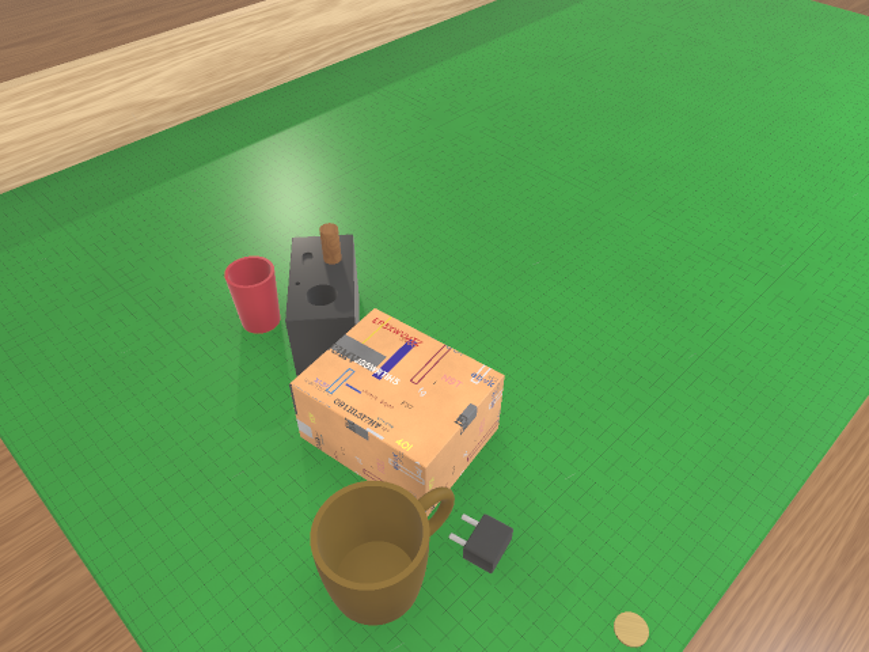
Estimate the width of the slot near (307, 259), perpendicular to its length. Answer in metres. 0.010
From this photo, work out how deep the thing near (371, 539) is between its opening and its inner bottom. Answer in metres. 0.068
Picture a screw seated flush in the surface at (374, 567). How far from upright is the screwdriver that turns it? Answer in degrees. 0
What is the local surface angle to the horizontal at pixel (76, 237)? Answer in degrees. 0
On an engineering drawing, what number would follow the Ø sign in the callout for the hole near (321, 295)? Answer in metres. 0.028
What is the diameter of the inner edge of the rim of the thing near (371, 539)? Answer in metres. 0.071
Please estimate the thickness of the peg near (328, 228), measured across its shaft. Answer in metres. 0.017
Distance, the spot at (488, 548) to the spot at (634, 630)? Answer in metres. 0.116
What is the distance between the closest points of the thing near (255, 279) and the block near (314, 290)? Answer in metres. 0.017
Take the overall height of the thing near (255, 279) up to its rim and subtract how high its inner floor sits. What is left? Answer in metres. 0.059
